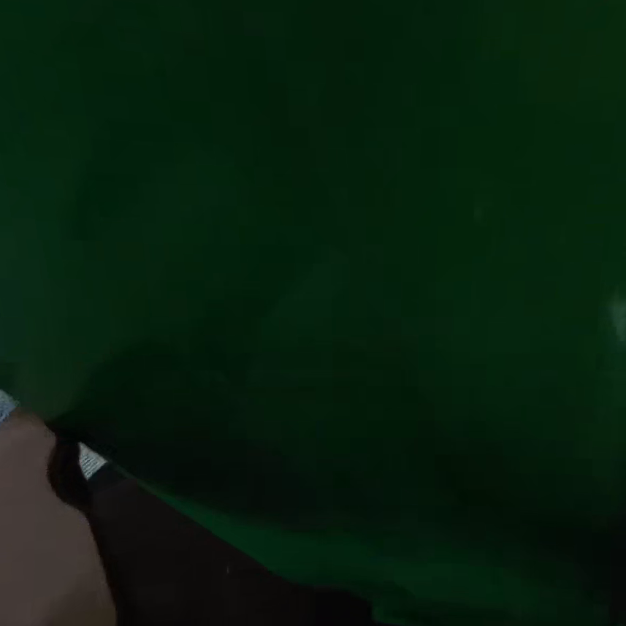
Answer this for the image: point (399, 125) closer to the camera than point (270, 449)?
Yes.
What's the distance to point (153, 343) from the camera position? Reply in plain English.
8.0cm, roughly.
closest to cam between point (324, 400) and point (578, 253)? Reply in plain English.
Point (578, 253), I think.
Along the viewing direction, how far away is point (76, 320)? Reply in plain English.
About 8.1cm.
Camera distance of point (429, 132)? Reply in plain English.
That's 4.8cm.
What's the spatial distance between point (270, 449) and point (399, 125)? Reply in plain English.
Roughly 6.1cm.
